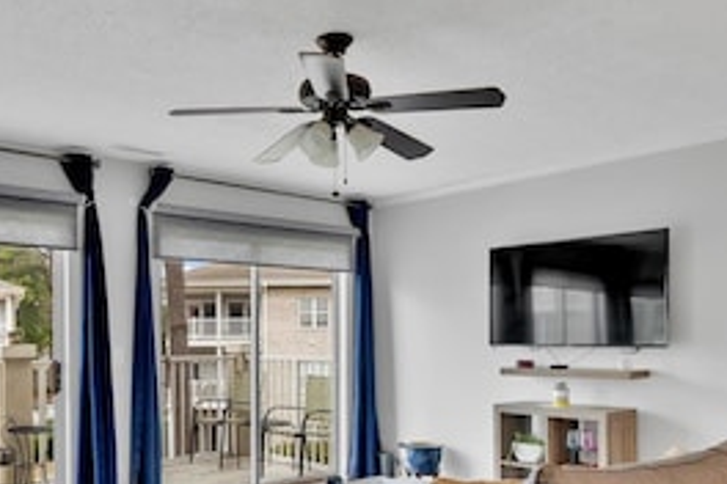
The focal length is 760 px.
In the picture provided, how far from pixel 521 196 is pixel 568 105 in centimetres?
160

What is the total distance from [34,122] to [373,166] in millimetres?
2205

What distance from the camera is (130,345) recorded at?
4732mm

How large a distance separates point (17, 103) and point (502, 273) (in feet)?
11.0

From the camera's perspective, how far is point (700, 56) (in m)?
3.36

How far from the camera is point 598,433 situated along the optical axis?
4.64 meters

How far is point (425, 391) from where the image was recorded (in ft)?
19.8

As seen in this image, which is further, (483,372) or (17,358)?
(483,372)

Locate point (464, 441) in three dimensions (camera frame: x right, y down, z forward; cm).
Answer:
(74, 152, 568)

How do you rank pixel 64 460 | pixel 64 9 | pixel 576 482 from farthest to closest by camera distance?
1. pixel 64 460
2. pixel 64 9
3. pixel 576 482

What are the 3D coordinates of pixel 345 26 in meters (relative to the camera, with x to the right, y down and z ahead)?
(-0.08, -0.76, 2.87)

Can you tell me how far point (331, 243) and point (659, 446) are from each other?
2.75m

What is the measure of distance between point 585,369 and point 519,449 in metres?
0.68

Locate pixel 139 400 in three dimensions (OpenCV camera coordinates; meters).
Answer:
(-1.45, 1.02, 4.66)

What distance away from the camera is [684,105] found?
13.3ft

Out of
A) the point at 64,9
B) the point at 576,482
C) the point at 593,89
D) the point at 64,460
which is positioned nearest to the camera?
the point at 576,482

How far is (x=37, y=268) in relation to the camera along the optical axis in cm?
457

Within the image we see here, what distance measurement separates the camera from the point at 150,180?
4947mm

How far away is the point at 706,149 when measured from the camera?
4639 mm

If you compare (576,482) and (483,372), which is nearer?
(576,482)

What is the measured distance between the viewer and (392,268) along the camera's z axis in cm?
640

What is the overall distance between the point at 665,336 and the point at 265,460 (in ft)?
10.5

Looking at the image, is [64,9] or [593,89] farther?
[593,89]
